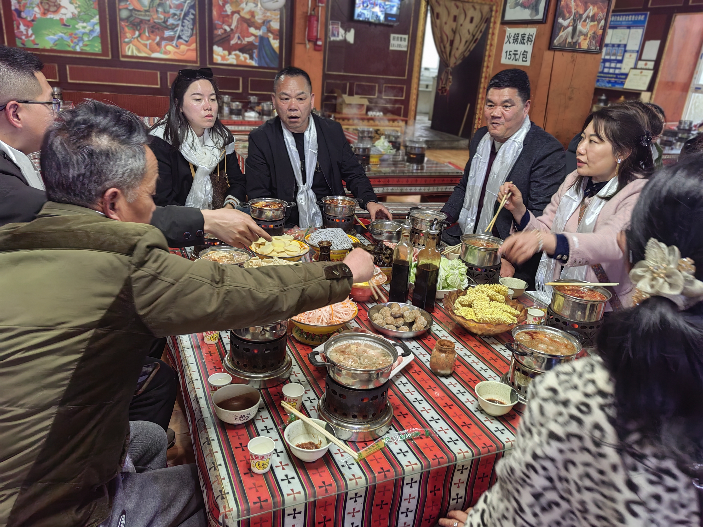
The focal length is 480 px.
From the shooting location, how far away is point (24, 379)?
107cm

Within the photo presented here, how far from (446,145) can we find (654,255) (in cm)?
1023

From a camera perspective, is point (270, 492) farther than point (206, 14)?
No

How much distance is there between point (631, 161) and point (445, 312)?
4.27ft

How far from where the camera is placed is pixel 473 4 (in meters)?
9.80

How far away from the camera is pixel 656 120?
111 inches

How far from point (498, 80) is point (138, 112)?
5830 millimetres

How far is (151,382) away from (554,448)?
1753 mm

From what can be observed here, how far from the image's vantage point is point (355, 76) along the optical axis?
978 cm

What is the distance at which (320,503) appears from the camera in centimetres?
126

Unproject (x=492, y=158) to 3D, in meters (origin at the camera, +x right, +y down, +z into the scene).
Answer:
(1.04, -0.78, 3.53)

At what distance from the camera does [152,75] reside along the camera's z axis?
8.33 meters

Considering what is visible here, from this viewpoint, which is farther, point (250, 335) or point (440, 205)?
point (440, 205)

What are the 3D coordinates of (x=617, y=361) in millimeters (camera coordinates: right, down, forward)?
(481, 176, 859)

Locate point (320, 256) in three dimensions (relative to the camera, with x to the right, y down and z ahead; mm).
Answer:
(-153, -36, 2383)

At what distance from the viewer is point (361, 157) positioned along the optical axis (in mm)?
4777

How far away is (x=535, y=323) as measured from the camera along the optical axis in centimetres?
201

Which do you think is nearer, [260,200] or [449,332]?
[449,332]

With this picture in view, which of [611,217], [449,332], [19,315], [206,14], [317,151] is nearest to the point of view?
[19,315]

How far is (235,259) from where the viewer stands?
2385 mm

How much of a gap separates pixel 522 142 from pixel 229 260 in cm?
220

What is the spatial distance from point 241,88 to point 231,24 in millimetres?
1070

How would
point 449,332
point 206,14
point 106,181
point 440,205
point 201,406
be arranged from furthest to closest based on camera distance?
point 206,14 → point 440,205 → point 449,332 → point 201,406 → point 106,181
